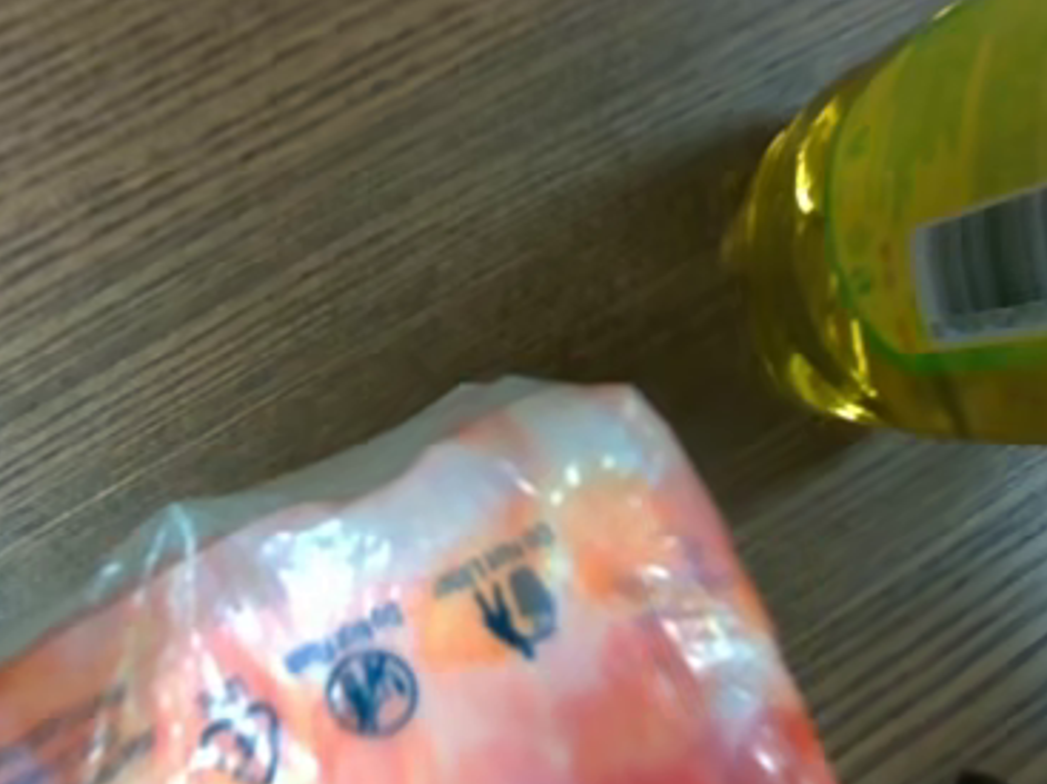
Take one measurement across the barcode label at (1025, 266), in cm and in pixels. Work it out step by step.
True size ≈ 1.6 cm
Edge pixels: (1013, 197), (1037, 334)
Size in the image = √((1037 - 1013)² + (334 - 197)²) = 139 px
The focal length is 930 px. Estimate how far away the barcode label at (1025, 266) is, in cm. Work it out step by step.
Distance = focal length × true size / size in the image = 930 × 1.6 / 139 = 10.7 cm
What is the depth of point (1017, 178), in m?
0.103
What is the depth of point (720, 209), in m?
0.164
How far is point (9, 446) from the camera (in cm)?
14.6
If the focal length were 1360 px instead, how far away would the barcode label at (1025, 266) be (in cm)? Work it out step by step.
Distance = focal length × true size / size in the image = 1360 × 1.6 / 139 = 15.7 cm
